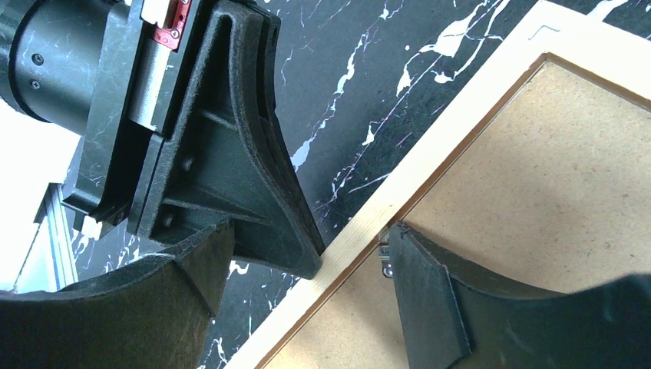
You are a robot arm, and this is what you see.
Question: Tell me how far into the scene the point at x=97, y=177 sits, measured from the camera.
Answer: Somewhere near 0.114 m.

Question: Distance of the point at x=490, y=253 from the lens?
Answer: Approximately 0.130 m.

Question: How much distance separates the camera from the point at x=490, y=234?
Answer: Somewhere near 0.131 m.

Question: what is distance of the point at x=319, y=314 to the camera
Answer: Close to 0.176 m.

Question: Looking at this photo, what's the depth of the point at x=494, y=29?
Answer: It's about 0.149 m away.

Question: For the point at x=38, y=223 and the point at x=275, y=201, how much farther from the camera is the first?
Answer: I'd say 0.429 m.

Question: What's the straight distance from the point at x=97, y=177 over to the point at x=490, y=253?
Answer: Somewhere around 0.147 m.

